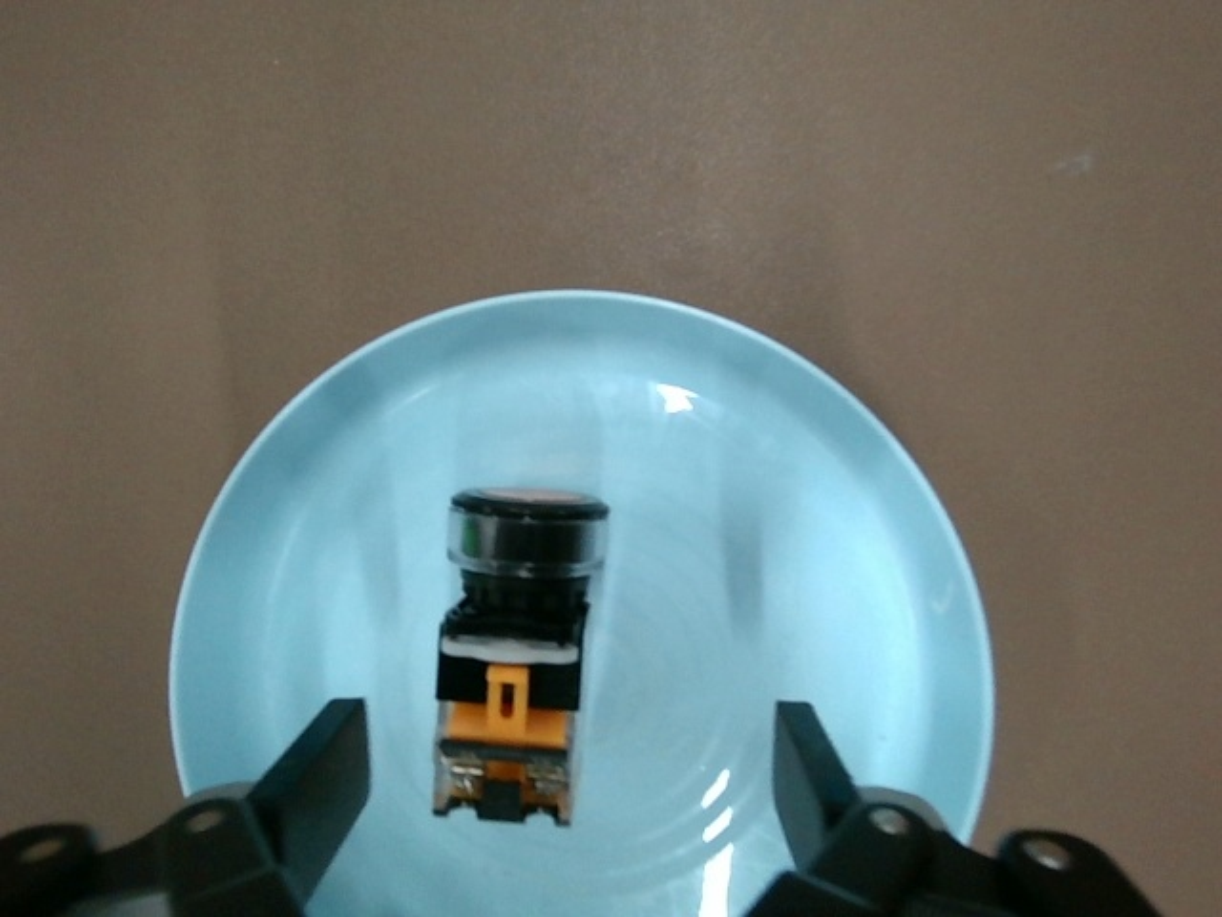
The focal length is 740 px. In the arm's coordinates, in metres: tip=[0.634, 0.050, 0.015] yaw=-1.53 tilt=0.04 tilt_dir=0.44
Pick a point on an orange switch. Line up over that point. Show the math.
Orange switch: at (512, 633)
Where the gripper would land: (570, 746)
Error right in the image ≈ -0.010 m
Error up in the image ≈ 0.030 m
Image right, in the arm's axes = (cos(yaw), sin(yaw)) = (cos(-1.53), sin(-1.53)) = (0.041, -0.999)
Image up, in the arm's axes = (-sin(yaw), cos(yaw)) = (0.999, 0.041)
Move = error right · image right + error up · image up = -0.010 · (0.041, -0.999) + 0.030 · (0.999, 0.041) = (0.030, 0.011) m
Target = tip + move = (0.634, 0.050) + (0.030, 0.011) = (0.664, 0.061) m
Length of the move = √(0.030² + 0.011²) = 0.032 m
Lined up before moving (within 0.02 m)? 0.032 ≥ 0.02, so no
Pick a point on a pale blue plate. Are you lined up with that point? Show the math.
Pale blue plate: at (841, 574)
Where the gripper would land: (570, 746)
Error right in the image ≈ 0.064 m
Error up in the image ≈ 0.035 m
Image right, in the arm's axes = (cos(yaw), sin(yaw)) = (cos(-1.53), sin(-1.53)) = (0.041, -0.999)
Image up, in the arm's axes = (-sin(yaw), cos(yaw)) = (0.999, 0.041)
Move = error right · image right + error up · image up = 0.064 · (0.041, -0.999) + 0.035 · (0.999, 0.041) = (0.038, -0.063) m
Target = tip + move = (0.634, 0.050) + (0.038, -0.063) = (0.672, -0.013) m
Length of the move = √(0.038² + (-0.063)²) = 0.074 m
Lined up (within 0.02 m)? 0.074 ≥ 0.02, so no
